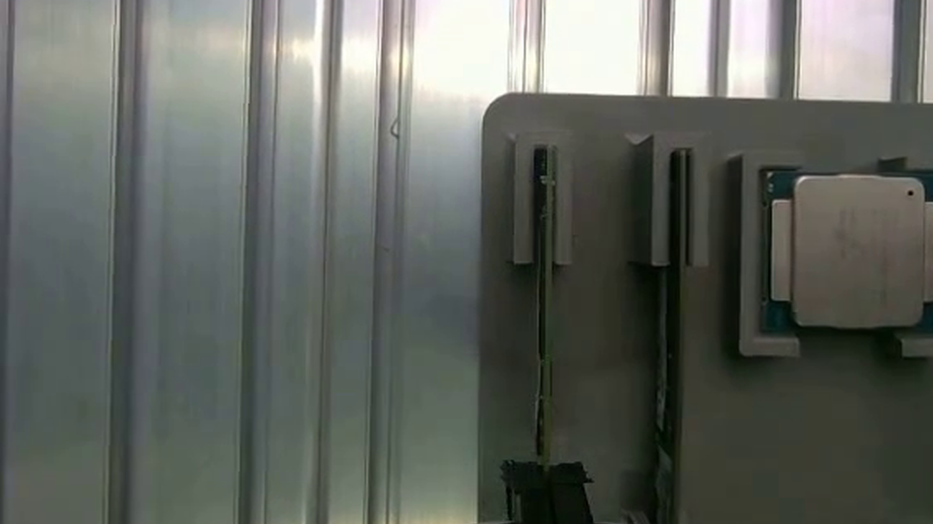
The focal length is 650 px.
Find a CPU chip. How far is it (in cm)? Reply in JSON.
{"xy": [854, 252], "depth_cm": 18.0}
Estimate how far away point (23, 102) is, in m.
0.193
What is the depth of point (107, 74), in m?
0.194
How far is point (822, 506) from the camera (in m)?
0.194
